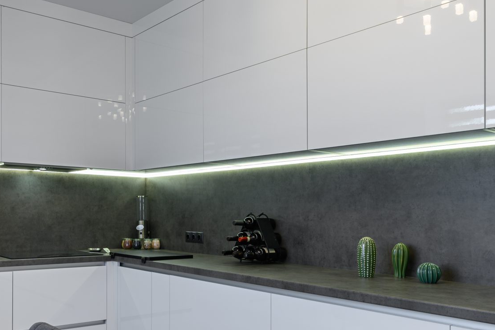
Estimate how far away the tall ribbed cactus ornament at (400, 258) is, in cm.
255.5
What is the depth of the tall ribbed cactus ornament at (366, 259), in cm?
261.1
